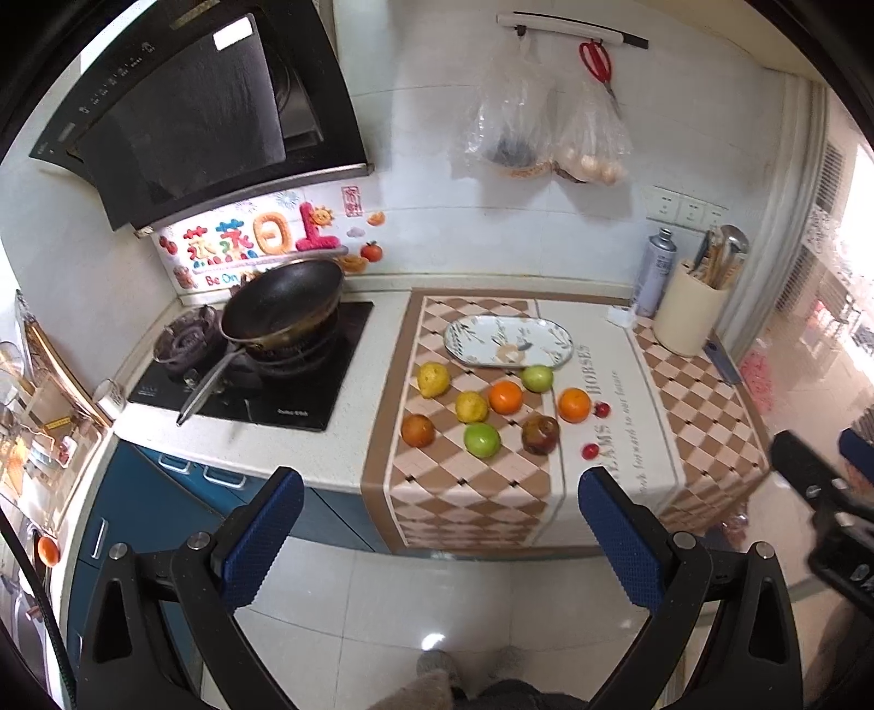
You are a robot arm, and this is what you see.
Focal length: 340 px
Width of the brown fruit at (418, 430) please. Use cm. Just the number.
5.7
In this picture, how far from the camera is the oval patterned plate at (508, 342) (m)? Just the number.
0.717
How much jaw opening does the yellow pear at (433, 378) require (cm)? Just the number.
6.3
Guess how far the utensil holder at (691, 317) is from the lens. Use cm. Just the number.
59.8
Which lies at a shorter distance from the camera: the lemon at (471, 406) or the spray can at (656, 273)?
lemon
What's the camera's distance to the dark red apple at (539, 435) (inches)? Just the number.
20.0
